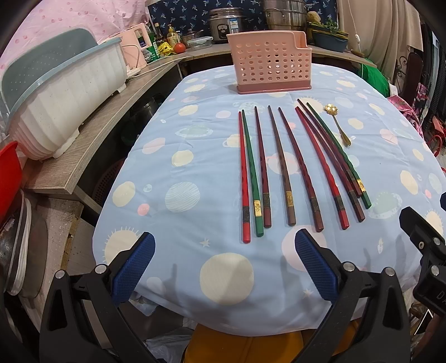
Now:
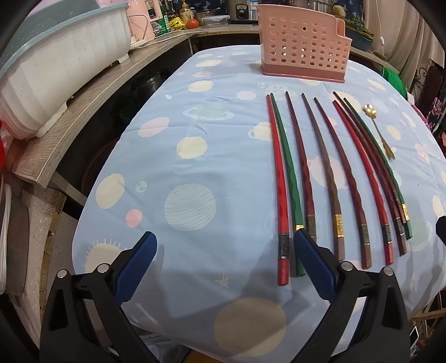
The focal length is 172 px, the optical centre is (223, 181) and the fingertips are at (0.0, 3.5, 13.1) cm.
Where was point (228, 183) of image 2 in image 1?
[208, 179]
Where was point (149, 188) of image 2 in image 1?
[153, 189]
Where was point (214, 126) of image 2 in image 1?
[198, 141]
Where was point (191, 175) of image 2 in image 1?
[182, 176]
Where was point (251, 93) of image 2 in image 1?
[227, 112]
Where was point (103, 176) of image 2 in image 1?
[117, 185]
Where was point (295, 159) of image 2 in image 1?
[256, 157]
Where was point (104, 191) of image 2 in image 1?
[119, 195]
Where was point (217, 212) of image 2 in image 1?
[200, 198]
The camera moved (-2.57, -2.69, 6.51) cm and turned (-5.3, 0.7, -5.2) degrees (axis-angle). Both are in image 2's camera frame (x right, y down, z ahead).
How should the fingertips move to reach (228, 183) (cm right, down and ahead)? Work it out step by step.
Match in image 1: (208, 179)
Lens distortion: small
With the camera's turn undone = (208, 179) rotated by (5.3, -0.7, 5.2) degrees = (207, 162)
Disparity in x = 207 - 228 = -21 px
Pixels from centre = 207 - 223 = -16 px
Depth = (focal length * move right - pixels from centre * move ahead) / disparity = (172 * (-2.57) - (-16) * 6.51) / (-21) = (-442.04 - (-104.16)) / (-21) = -337.88 / (-21) = 16.1 cm
Right of the camera = (x - centre x) * depth / focal length = (228 - 223) * 16.1 / 172 = 0.5 cm
Down from the camera = (y - centre y) * depth / focal length = (183 - 181) * 16.1 / 172 = 0.2 cm
Offset = (right, down, depth) - fingertips = (0.5, 0.2, 16.1) - (0.0, 3.5, 13.1) = (0.5, -3.3, 3.0) cm
Between the fingers? no
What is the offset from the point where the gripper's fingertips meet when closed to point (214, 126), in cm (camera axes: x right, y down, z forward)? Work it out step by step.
Match in image 1: (198, 141)
Lens distortion: small
With the camera's turn undone = (198, 141) rotated by (5.3, -0.7, 5.2) degrees = (200, 121)
Disparity in x = 200 - 214 = -14 px
Pixels from centre = 200 - 223 = -23 px
Depth = (focal length * move right - pixels from centre * move ahead) / disparity = (172 * (-2.57) - (-23) * 6.51) / (-14) = (-442.04 - (-149.73)) / (-14) = -292.31 / (-14) = 20.9 cm
Right of the camera ~ -1.2 cm
Down from the camera ~ -6.9 cm
Offset = (right, down, depth) - fingertips = (-1.2, -6.9, 20.9) - (0.0, 3.5, 13.1) = (-1.2, -10.4, 7.8) cm
Between the fingers? no
